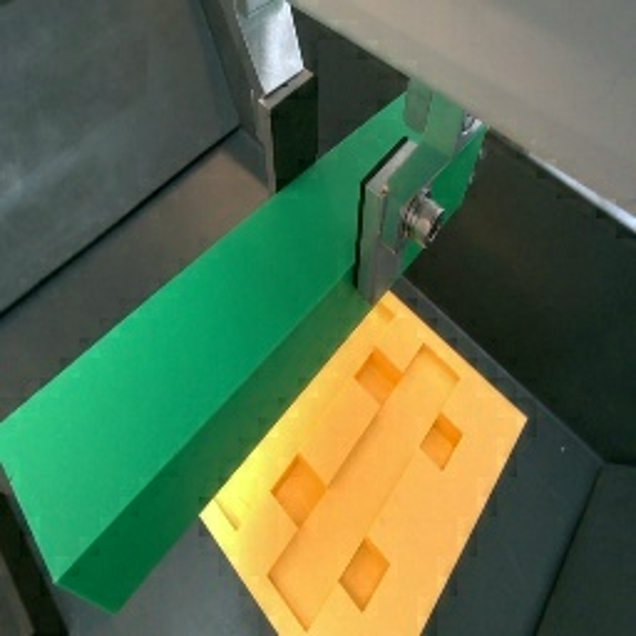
the grip @ (376, 232) → pixel (50, 137) length - 47.0 cm.
the bar @ (199, 398) depth estimate - 9.8 cm.
pixel (398, 264) or pixel (217, 373) in front - Pixel (217, 373).
